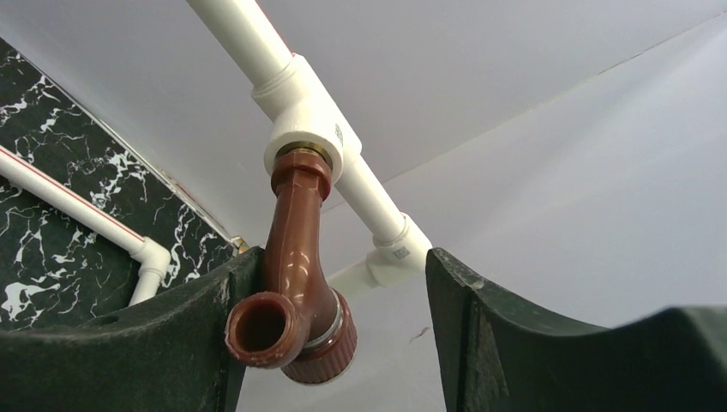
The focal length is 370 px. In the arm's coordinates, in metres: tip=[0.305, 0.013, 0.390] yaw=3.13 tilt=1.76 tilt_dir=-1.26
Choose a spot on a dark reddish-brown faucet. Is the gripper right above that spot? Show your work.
Dark reddish-brown faucet: pixel (291, 330)
Spot straight below the gripper: below the image
Offset right in the image ≈ -0.016 m
Offset up in the image ≈ -0.051 m (measured in the arm's xy plane; from this camera angle, the point appears above the landing spot)
Image right, in the arm's axes = (cos(yaw), sin(yaw)) = (cos(3.13), sin(3.13)) = (-1.000, 0.012)
Image up, in the arm's axes = (-sin(yaw), cos(yaw)) = (-0.012, -1.000)
Move = offset right × image right + offset up × image up = -0.016 × (-1.000, 0.012) + (-0.051) × (-0.012, -1.000) = (0.017, 0.051) m
New position = tip + move = (0.305, 0.013) + (0.017, 0.051) = (0.322, 0.064) m
Length of the move = √(0.017² + 0.051²) = 0.054 m
Lined up (within 0.02 m)? 0.054 ≥ 0.02, so no
